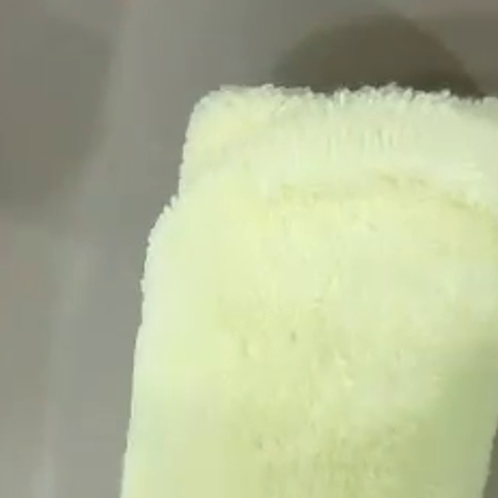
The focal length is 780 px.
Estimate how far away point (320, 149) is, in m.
0.12
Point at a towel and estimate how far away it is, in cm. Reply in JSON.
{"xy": [361, 246], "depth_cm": 11.8}
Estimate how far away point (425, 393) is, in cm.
12.5
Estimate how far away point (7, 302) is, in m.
0.20
